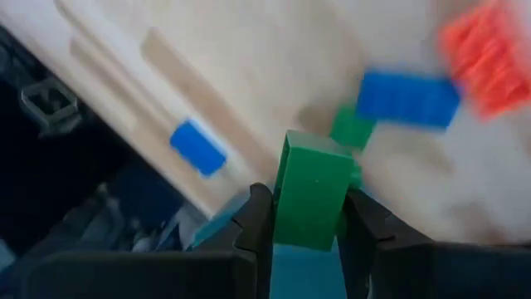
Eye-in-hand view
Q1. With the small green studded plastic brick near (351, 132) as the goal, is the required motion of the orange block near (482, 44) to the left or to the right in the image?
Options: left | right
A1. left

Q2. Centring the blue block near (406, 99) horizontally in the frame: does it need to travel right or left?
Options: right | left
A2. left

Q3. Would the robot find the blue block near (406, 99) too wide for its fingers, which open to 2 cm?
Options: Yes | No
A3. Yes

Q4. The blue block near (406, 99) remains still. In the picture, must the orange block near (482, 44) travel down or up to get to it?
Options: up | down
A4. down

